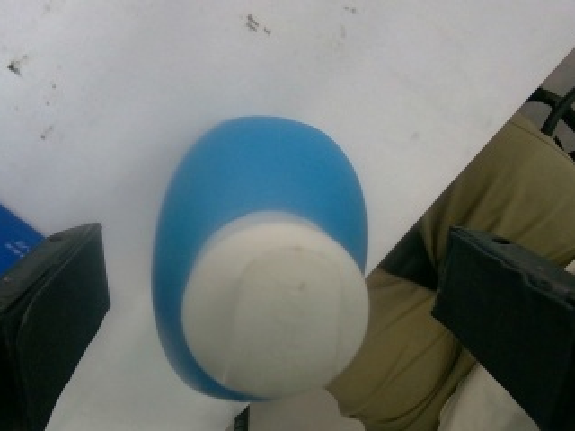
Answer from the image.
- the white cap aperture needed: 31mm
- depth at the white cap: 59mm
